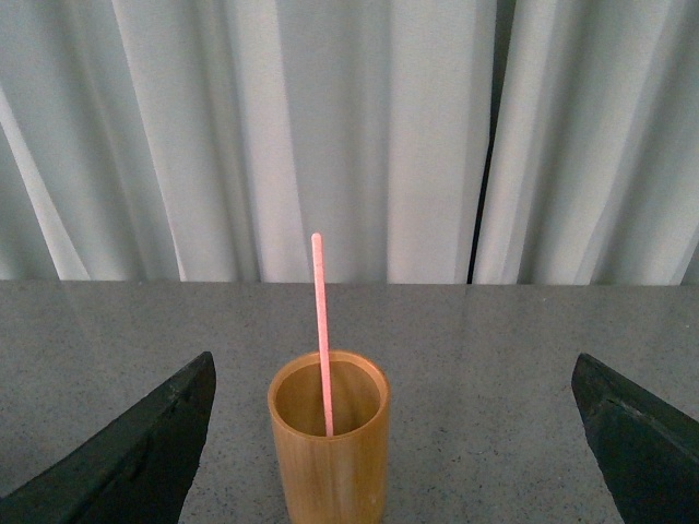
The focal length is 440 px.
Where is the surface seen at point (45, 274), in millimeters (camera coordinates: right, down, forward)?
(-488, 11, 689)

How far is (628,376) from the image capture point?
1.558 ft

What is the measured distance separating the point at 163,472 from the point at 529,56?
1.766 feet

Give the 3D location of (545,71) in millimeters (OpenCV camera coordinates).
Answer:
(221, -222, 488)

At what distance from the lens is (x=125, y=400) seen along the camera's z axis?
450 mm

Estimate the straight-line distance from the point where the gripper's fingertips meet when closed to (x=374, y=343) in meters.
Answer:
0.431

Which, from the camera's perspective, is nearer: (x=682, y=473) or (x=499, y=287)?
(x=682, y=473)

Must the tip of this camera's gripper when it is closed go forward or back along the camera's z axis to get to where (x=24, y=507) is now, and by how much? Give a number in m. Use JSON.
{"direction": "back", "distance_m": 0.042}

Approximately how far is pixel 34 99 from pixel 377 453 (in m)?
0.563

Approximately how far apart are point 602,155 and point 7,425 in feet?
2.384

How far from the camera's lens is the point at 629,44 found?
1.559 feet

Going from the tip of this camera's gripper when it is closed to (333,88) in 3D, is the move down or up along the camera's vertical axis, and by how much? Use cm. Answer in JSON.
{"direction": "up", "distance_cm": 23.6}

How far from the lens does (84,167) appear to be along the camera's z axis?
57.4 centimetres

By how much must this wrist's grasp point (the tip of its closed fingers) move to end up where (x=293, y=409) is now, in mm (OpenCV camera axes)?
(-48, 79, 207)

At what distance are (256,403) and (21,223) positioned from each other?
483mm

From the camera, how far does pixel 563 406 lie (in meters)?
0.436

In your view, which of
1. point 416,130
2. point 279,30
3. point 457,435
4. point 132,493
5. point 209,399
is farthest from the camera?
point 416,130

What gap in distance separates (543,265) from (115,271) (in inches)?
25.51

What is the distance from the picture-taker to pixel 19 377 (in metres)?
0.484

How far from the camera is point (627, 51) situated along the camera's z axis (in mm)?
479

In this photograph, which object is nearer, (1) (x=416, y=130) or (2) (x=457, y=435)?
(2) (x=457, y=435)

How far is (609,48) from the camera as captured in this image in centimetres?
48.8

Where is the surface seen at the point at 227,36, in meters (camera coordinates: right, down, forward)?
(-0.145, -0.274, 0.511)

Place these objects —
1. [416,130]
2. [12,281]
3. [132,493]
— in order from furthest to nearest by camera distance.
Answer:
[12,281]
[416,130]
[132,493]

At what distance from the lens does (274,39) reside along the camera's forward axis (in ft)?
1.536

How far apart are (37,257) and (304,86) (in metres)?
0.505

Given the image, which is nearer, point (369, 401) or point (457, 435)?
point (369, 401)
